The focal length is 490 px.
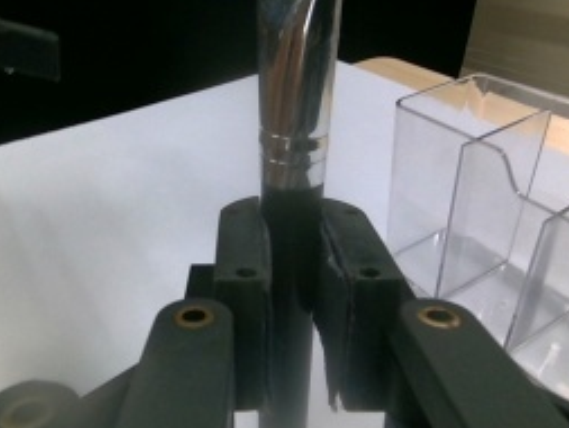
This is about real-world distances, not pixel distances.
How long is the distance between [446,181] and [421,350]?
176mm

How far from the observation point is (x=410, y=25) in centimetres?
115.9

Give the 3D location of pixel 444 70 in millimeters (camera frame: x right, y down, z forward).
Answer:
(416, -376, 1310)

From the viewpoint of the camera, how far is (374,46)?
1.126 metres

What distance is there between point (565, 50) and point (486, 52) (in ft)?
0.795

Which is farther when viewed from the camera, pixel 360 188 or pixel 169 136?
pixel 169 136

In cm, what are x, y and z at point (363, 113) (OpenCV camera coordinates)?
(7.2, -9.3, 46.0)

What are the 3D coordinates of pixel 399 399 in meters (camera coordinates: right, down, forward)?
(0.016, 0.027, 0.072)

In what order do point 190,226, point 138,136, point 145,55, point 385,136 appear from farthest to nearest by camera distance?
1. point 145,55
2. point 138,136
3. point 385,136
4. point 190,226

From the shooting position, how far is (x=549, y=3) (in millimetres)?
1385

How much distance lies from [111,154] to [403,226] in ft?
0.904

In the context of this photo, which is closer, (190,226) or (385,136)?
(190,226)

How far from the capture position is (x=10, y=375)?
0.236 metres

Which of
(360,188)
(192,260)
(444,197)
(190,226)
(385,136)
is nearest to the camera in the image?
(444,197)

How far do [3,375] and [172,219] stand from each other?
143 millimetres

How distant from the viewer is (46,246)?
321mm

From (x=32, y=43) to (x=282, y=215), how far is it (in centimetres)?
23.3

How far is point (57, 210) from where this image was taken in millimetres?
355

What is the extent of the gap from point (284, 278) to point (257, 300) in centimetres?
1.8

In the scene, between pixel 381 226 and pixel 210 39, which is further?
pixel 210 39

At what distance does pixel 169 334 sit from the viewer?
0.207 ft

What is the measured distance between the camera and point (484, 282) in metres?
0.228

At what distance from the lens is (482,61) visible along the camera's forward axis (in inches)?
64.02
